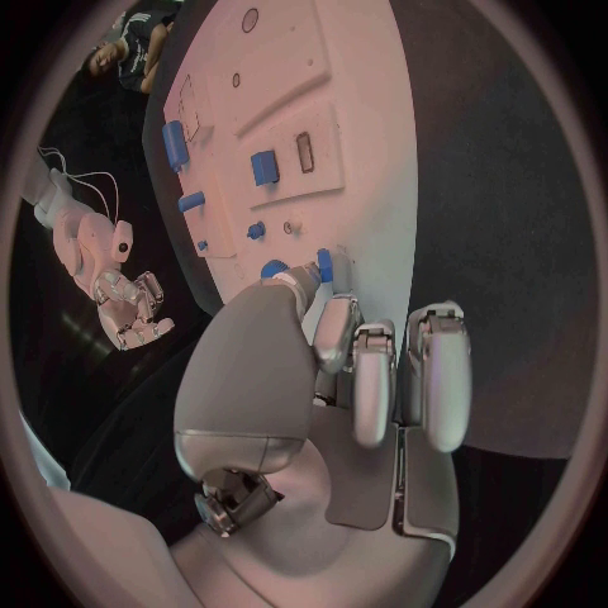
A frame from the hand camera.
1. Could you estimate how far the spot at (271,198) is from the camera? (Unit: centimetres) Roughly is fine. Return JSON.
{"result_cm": 16}
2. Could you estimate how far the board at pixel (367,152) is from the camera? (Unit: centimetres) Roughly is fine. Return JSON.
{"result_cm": 10}
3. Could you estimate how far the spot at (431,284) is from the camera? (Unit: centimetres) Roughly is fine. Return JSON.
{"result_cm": 13}
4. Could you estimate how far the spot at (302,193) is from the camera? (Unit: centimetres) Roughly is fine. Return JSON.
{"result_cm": 14}
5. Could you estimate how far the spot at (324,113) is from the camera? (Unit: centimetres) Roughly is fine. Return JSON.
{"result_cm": 10}
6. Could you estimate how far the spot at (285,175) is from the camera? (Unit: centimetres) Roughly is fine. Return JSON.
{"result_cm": 14}
